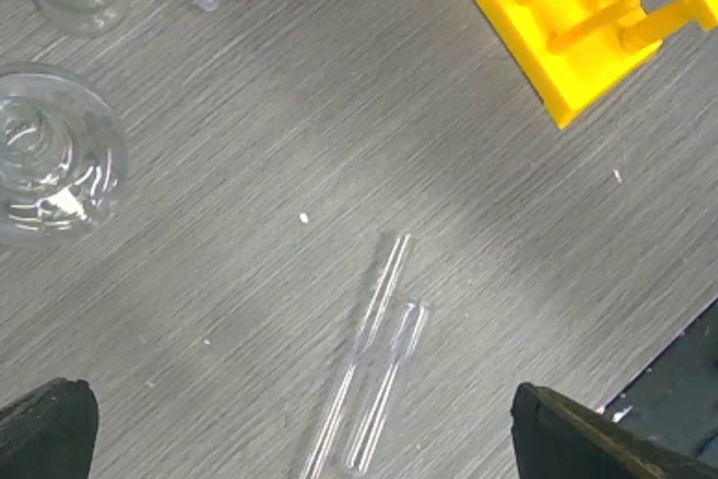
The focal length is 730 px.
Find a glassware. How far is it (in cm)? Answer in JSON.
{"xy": [30, 147], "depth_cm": 28.0}
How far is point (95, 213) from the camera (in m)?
0.318
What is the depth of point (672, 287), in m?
0.423
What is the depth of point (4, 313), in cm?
34.4
